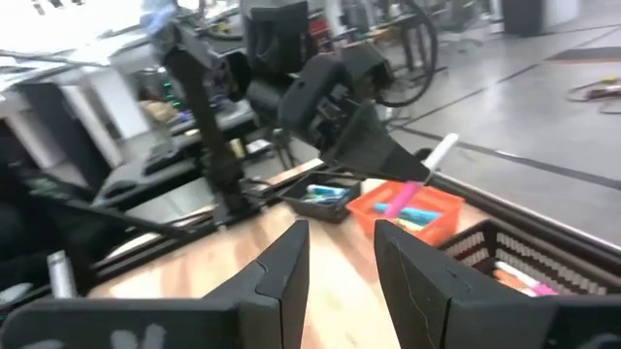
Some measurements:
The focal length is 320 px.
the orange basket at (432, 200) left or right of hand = right
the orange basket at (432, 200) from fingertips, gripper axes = right: 18.1 cm, down: 15.6 cm, forward: 35.9 cm
